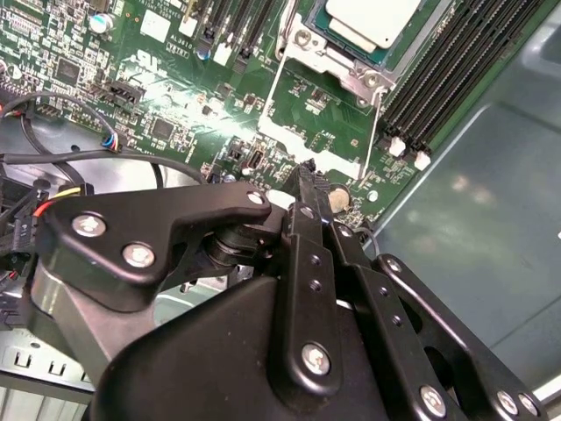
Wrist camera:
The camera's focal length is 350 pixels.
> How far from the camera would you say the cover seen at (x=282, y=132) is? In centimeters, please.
It's 21.9 centimeters away.
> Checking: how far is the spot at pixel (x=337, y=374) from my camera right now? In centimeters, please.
Somewhere near 6.2 centimeters.
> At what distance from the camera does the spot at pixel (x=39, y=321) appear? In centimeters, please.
Roughly 7.4 centimeters from the viewpoint.
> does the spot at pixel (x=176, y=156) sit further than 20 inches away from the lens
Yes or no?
No
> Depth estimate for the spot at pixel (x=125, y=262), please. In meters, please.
That's 0.066 meters.
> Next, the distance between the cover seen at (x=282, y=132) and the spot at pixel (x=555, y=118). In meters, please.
It's about 0.141 meters.
